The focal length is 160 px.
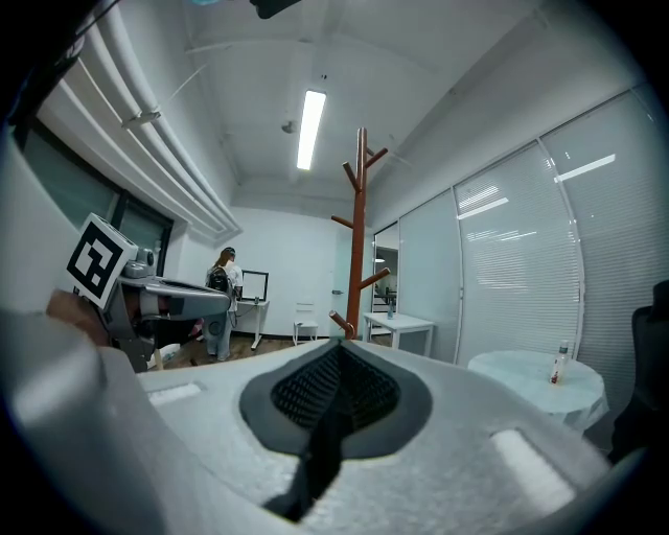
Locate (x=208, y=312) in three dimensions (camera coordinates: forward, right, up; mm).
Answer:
(144, -146, -55)

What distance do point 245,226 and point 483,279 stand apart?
371.2 centimetres

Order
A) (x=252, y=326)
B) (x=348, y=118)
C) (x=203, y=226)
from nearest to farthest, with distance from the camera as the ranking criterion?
1. (x=348, y=118)
2. (x=203, y=226)
3. (x=252, y=326)

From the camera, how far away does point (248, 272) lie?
2.244 m

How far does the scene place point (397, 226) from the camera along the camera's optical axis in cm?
264.8

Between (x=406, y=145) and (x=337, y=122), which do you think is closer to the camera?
(x=337, y=122)

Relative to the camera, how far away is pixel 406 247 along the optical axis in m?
2.374

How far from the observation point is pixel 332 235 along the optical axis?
10.659ft

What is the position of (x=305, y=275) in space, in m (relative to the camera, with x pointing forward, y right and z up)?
(2.989, -0.621, -0.220)

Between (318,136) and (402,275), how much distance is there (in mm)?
2637

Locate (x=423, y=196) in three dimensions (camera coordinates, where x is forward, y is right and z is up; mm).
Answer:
(2045, 1258, 983)

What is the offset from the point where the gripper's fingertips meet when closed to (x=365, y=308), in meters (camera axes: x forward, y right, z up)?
(3.151, 0.589, -0.905)

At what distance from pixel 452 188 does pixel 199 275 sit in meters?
3.854

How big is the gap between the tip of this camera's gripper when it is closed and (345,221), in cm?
42.2

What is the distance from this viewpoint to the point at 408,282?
2238 mm

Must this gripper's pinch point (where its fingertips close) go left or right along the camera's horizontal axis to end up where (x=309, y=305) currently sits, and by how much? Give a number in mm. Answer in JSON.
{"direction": "left", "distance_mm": 530}

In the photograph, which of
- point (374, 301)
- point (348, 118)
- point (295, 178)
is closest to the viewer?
point (348, 118)

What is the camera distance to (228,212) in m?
2.034

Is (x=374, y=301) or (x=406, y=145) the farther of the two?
(x=374, y=301)

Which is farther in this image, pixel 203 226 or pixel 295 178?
pixel 295 178

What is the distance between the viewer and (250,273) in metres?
2.262

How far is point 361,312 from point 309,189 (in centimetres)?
290.0

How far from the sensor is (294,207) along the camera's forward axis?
3118mm

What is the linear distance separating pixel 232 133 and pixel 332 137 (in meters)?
1.653

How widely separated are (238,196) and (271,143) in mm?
1316

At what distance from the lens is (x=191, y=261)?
1.879 m

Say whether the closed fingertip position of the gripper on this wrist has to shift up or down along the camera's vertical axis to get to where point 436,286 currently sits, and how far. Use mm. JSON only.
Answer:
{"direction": "down", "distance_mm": 228}
